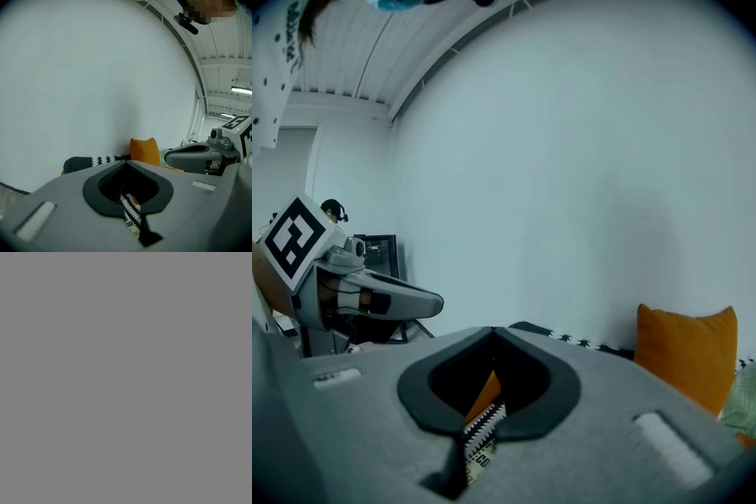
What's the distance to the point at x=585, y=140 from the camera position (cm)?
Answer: 36.6 centimetres.
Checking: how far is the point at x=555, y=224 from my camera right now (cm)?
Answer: 46.3 centimetres.
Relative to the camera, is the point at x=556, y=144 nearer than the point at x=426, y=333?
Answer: Yes.
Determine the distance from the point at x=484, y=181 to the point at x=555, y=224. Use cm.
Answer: 36.3 centimetres.
